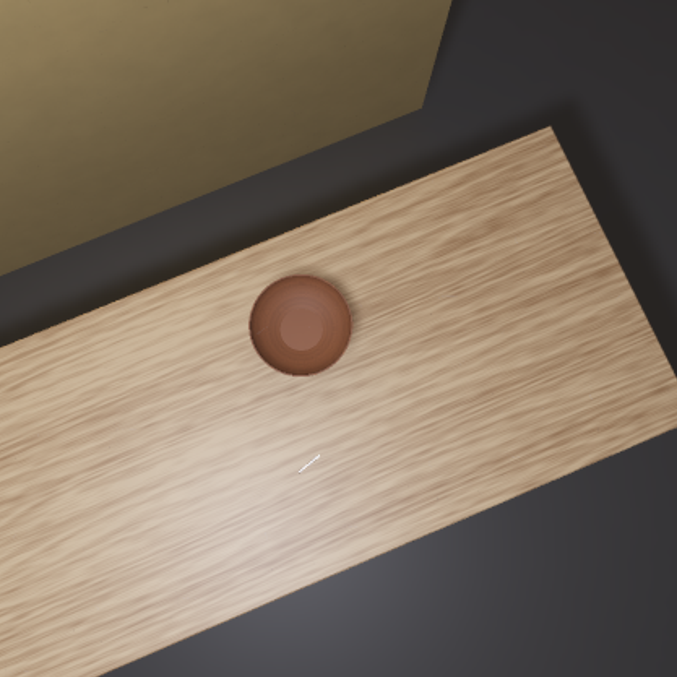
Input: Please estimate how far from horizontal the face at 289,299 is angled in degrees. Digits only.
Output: 30
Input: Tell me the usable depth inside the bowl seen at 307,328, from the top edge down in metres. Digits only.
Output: 0.04
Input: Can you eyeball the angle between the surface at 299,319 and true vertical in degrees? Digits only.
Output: 90
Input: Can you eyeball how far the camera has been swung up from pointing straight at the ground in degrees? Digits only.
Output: 9
